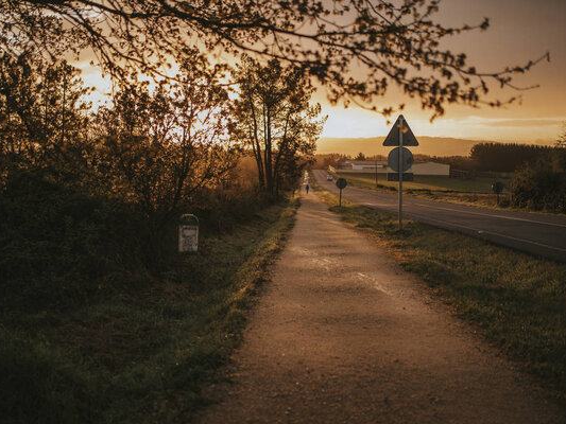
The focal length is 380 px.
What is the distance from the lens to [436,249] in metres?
9.89

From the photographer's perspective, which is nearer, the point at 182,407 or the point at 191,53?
the point at 182,407

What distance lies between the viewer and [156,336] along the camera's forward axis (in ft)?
15.9

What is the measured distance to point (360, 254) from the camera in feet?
30.8

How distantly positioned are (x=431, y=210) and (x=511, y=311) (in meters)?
16.9

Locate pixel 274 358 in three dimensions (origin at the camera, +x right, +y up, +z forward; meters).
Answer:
(-0.09, -1.47, 3.76)

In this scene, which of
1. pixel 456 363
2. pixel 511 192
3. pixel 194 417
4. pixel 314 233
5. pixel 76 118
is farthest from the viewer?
pixel 511 192

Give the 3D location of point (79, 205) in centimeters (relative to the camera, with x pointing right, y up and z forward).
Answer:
(-357, 12, 647)

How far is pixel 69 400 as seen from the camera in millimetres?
2960

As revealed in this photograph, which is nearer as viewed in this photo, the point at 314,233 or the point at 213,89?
the point at 213,89

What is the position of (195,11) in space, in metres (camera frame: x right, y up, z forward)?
(-0.94, 2.16, 4.01)

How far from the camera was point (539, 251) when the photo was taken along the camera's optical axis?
905 centimetres

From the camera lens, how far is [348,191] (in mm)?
48997

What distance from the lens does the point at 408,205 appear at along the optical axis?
25.5m

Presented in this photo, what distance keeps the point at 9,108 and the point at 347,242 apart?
8.97 m

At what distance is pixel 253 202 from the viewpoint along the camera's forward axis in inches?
783

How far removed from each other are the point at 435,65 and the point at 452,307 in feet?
11.6

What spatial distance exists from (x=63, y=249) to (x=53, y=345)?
6.89 ft

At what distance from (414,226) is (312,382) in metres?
11.7

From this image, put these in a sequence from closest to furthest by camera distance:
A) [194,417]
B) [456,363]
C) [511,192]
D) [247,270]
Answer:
[194,417] < [456,363] < [247,270] < [511,192]

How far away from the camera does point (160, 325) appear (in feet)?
17.0

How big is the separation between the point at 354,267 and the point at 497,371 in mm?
4464
